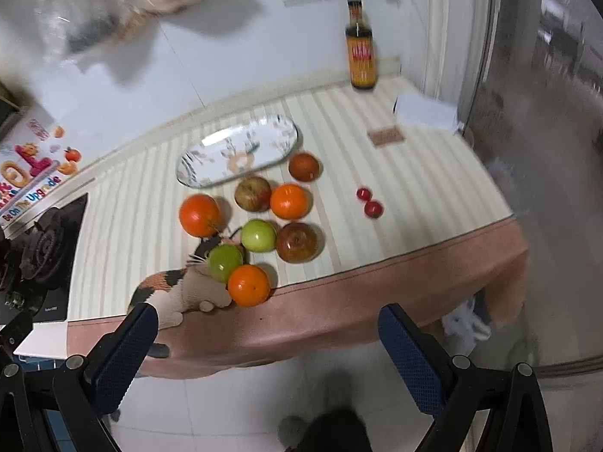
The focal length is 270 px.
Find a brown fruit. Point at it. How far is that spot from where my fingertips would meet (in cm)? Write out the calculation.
Where the fingertips would meet: at (269, 302), depth ≈ 12.9 cm
Brown fruit: at (296, 240), depth ≈ 37.4 cm
Forward = object depth − fingertip depth = 37.4 − 12.9 = 24.5 cm
Right of the fingertips ≈ 4.0 cm
Down from the fingertips ≈ -2.1 cm
Straight-line distance = √(forward² + right² + down²) = √(24.5² + 4.0² + (-2.1)²) = 24.9 cm
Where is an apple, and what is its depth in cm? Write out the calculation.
Pixel: (258, 236)
Edge pixels: (258, 219), (258, 251)
Span in the image = 251 − 219 = 32 px
Actual span ≈ 5.0 cm
Distance = focal length × actual span ÷ span in the image = 270 × 5.0 ÷ 32 = 42.2 cm
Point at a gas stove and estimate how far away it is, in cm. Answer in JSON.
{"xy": [44, 254], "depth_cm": 60.3}
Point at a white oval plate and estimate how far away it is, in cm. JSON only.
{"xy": [237, 151], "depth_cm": 56.4}
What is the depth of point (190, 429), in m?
0.96
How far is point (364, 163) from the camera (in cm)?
47.0
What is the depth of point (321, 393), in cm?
93.3
